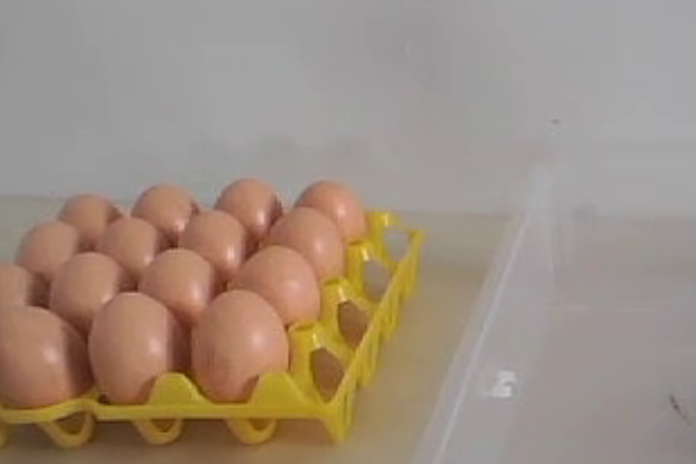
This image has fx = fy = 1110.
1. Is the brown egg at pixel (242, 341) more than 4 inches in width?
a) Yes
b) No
b
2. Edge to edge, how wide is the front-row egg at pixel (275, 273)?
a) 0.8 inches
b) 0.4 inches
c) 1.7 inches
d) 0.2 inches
c
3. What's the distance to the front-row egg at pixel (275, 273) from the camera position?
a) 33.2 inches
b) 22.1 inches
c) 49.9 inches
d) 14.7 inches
b
